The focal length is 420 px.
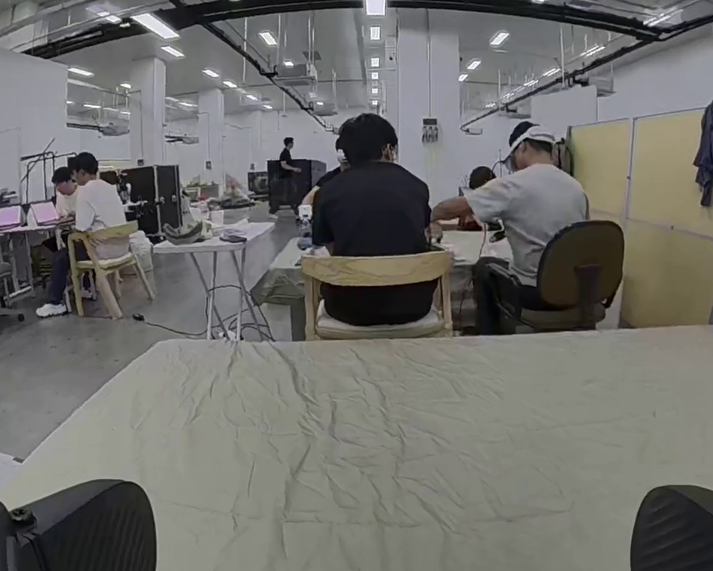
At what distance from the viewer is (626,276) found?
234.4 cm

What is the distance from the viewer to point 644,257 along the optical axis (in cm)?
215.3

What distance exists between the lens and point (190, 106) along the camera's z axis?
7147 mm

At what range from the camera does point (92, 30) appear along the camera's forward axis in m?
5.474

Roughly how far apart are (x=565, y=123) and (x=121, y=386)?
3730 millimetres

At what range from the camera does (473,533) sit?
1.751ft

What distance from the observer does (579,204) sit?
168.3 cm

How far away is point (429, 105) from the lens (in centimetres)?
632.0

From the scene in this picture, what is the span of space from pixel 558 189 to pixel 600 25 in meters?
6.017

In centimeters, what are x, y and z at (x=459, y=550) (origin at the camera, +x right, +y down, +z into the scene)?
(13.5, 37.2, 50.7)

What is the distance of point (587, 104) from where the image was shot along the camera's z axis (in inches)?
119.75

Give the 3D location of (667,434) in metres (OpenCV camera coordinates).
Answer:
(0.623, 0.310, 0.673)

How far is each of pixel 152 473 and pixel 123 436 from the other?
15.3 centimetres

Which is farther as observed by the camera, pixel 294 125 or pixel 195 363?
pixel 294 125

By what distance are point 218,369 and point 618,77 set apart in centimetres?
994.9

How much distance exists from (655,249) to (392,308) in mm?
1717

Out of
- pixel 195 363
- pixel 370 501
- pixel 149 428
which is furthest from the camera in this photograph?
pixel 195 363

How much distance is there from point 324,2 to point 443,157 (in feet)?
10.130

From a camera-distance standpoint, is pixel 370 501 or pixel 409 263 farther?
pixel 409 263

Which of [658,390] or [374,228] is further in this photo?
[374,228]

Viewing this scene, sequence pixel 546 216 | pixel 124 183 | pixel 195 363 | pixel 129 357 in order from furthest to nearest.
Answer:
pixel 124 183
pixel 129 357
pixel 546 216
pixel 195 363

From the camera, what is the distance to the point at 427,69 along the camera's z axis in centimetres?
617.5

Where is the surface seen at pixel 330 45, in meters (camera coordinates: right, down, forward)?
(-0.541, -4.318, 6.895)
